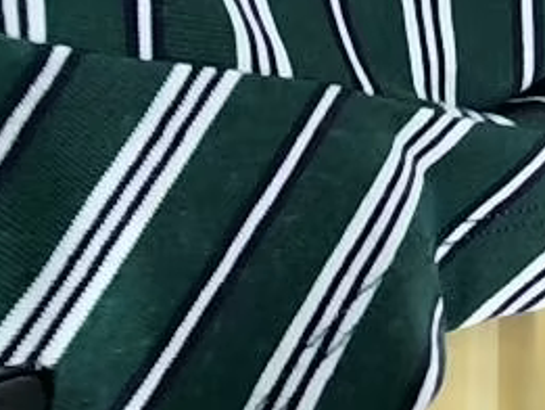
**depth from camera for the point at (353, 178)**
12.8cm.

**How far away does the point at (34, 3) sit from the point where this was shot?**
I'd estimate 12.0cm.

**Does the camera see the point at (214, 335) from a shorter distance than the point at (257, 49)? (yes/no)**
Yes.

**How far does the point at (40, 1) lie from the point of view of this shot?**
The depth is 12.0cm.

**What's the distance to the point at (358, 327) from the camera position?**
About 12.3cm.

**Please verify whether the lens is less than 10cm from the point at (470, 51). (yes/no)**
No.

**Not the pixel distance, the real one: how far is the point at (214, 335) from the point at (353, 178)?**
Around 4.2cm, point to point.

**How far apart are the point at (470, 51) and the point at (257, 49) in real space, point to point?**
5.5cm or so.

